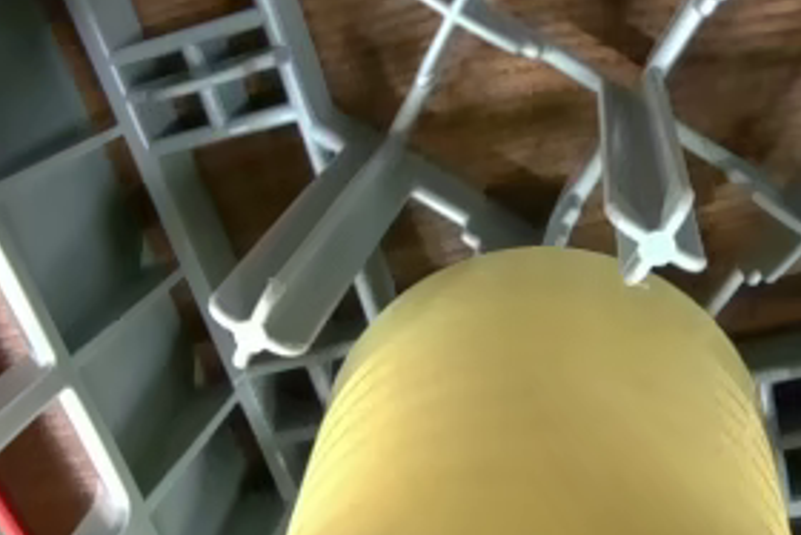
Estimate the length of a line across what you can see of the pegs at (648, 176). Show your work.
Actual size: about 1.0 cm
Edge pixels: (603, 185), (685, 169)
Apparent size = sqrt((685 - 603)^2 + (185 - 169)^2) = 84 px
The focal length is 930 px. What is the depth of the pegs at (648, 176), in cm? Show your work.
Distance = focal length * actual size / apparent size = 930 * 1.0 / 84 = 11.1 cm
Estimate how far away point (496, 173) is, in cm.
19.8
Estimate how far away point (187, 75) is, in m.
0.179
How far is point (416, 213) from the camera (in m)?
0.200
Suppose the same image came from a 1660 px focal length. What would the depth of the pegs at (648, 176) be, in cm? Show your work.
Distance = focal length * actual size / apparent size = 1660 * 1.0 / 84 = 19.8 cm
